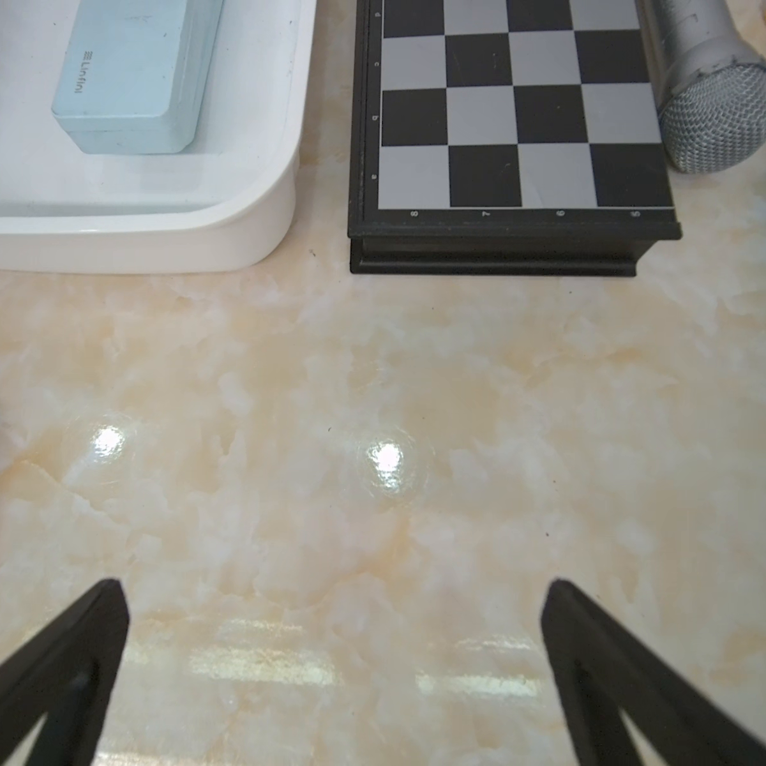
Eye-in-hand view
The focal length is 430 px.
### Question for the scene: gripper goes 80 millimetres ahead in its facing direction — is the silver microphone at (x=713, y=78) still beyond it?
Yep.

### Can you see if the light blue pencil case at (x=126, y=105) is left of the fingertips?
Yep.

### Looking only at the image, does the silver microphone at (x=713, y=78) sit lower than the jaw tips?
Nope.

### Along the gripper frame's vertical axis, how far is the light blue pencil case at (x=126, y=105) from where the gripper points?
103 millimetres up.

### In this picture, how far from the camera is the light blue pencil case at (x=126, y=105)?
224 millimetres.

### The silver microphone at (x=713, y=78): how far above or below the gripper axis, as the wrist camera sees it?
114 millimetres up.

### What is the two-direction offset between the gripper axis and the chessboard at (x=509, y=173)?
87 millimetres right, then 73 millimetres up.

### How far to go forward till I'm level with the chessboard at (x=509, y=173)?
178 millimetres.

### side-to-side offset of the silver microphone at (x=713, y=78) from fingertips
191 millimetres right.

